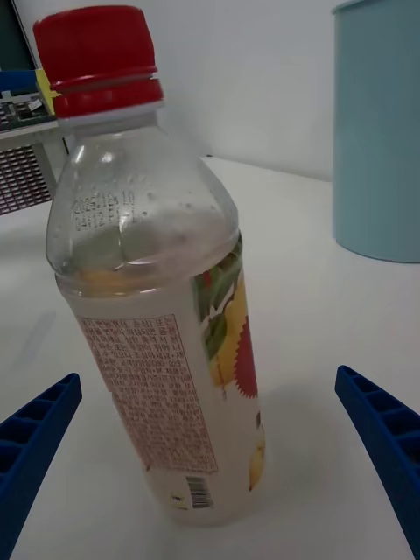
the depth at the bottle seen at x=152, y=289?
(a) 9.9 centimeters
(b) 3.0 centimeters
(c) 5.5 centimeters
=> a
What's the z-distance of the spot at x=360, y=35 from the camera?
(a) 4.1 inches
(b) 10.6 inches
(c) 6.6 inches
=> b
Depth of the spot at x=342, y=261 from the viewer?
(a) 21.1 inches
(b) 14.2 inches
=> b
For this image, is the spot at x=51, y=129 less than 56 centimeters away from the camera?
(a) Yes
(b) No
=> b
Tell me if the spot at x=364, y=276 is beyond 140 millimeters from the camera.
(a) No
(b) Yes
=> b
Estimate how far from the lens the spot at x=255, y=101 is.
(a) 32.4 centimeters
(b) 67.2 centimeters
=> b
